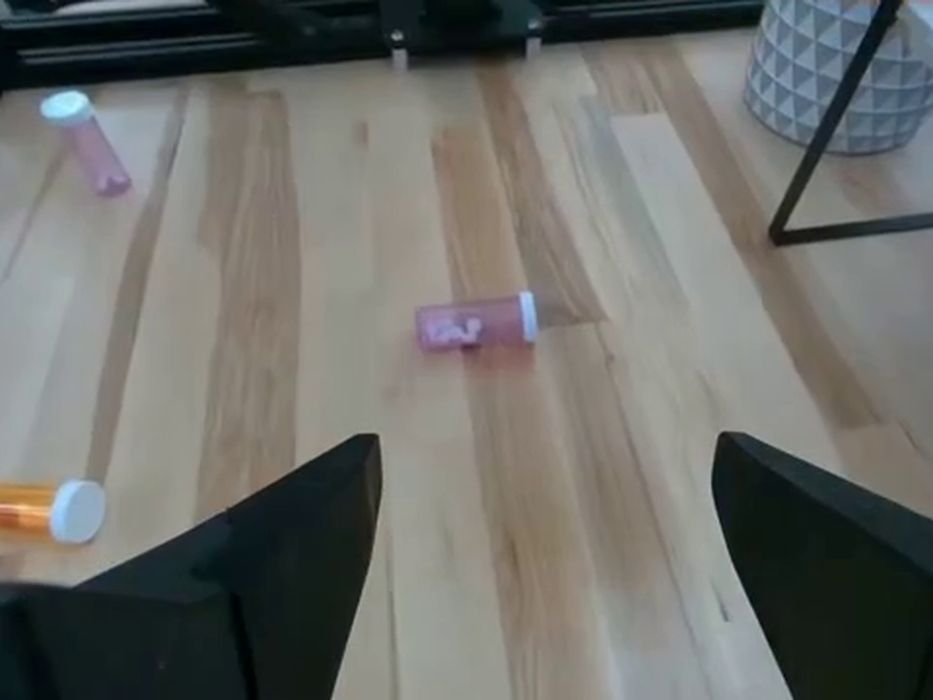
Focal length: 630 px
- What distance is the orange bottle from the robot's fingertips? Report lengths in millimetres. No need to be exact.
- approximately 263 mm
